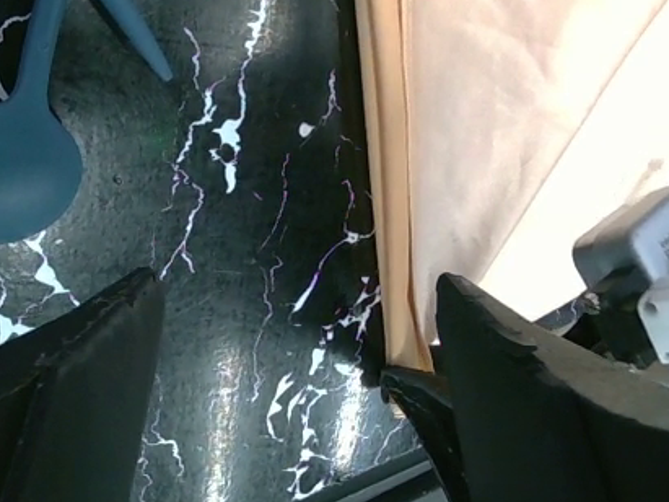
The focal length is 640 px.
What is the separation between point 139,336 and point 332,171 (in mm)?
133

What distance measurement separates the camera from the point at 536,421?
0.289ft

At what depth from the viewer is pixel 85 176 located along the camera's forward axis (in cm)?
18.6

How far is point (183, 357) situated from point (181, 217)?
0.194ft

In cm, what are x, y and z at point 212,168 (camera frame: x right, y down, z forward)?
(-4.1, -2.8, 21.2)

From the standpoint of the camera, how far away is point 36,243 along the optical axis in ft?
0.614

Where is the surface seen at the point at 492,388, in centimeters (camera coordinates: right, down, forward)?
(2.6, 2.3, 10.8)

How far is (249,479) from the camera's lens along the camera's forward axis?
300 millimetres

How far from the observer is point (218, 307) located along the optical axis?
0.790ft

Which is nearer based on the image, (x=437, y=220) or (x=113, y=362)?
(x=113, y=362)

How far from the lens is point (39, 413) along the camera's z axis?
0.266ft

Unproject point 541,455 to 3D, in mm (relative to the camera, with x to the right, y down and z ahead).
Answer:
(27, 27, 86)

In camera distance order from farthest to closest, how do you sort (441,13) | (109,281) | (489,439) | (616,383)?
(441,13) > (109,281) > (489,439) > (616,383)

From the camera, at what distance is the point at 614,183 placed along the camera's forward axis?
0.371 meters

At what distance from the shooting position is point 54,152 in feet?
0.546

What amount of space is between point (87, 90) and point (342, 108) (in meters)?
0.094

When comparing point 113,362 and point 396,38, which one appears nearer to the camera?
point 113,362

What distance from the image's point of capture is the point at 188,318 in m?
0.235

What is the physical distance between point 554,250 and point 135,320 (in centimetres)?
29.0

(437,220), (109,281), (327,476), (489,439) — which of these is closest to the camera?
(489,439)

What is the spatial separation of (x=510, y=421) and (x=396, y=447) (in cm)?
27.8

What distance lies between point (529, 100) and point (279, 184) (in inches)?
5.27

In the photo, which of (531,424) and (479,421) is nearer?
(531,424)
